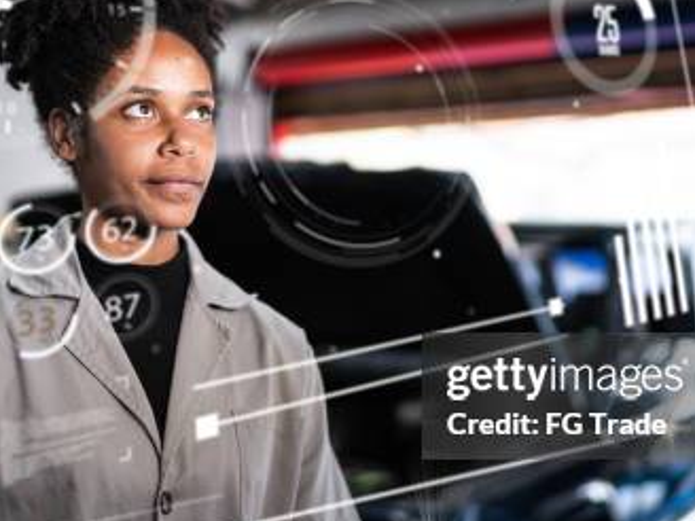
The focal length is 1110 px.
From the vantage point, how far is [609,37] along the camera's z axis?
1.51 metres

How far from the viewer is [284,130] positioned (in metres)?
1.50

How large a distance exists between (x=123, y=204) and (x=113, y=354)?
192 millimetres

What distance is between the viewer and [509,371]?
1464 millimetres

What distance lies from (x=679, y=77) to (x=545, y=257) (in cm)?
30

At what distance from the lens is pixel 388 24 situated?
1.53m

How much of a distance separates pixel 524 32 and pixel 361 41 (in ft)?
0.73

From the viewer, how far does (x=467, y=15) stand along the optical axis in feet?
4.99

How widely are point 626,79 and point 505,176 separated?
0.21 meters

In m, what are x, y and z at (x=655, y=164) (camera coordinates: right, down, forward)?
(0.41, -0.13, 1.49)

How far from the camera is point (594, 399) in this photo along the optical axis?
147 cm

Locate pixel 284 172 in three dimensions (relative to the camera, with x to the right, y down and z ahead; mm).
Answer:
(-85, -119, 1499)

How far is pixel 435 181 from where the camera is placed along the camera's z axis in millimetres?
1475

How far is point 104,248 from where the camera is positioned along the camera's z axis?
4.66 feet

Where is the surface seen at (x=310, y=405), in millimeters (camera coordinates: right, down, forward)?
(-48, 187, 1431)

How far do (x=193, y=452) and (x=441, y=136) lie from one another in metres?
0.53

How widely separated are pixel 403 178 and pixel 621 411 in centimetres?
42

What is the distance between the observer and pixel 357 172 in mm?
1495
